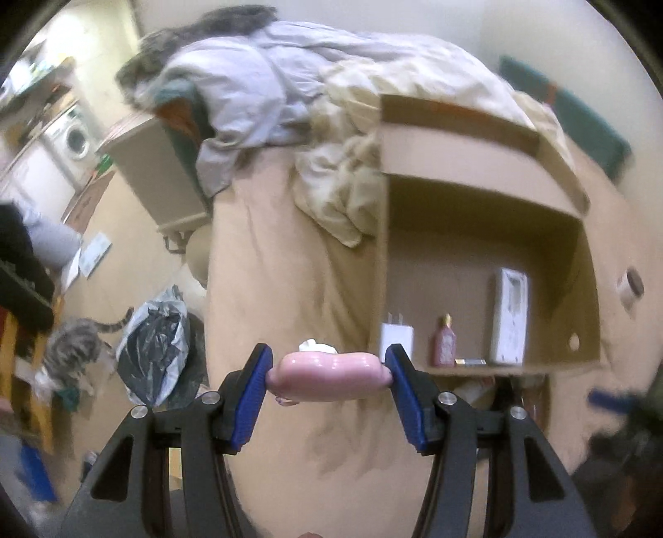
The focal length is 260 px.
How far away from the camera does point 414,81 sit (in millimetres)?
311

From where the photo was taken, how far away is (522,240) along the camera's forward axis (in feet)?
0.931

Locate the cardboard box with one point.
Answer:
(588, 265)

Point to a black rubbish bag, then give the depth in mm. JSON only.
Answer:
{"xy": [155, 352], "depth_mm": 592}

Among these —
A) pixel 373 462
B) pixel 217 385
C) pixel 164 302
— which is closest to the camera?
pixel 373 462

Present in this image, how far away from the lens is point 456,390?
0.241m

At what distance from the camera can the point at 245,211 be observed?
0.388m

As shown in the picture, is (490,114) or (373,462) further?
(490,114)

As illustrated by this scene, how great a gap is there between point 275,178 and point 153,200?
0.615 m

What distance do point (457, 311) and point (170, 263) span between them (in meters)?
1.055

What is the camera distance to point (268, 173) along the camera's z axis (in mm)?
436

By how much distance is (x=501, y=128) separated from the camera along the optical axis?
0.286 metres

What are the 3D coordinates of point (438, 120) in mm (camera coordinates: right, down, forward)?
(170, -250, 310)

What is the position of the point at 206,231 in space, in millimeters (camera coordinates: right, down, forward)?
(-424, -174, 811)

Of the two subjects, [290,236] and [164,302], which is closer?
[290,236]

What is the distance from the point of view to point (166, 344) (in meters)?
0.593

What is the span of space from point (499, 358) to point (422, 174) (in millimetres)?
230

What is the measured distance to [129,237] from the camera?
40.89 inches

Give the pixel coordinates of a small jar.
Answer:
(629,287)

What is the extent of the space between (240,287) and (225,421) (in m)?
0.271

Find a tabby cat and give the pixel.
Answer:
[73, 345]
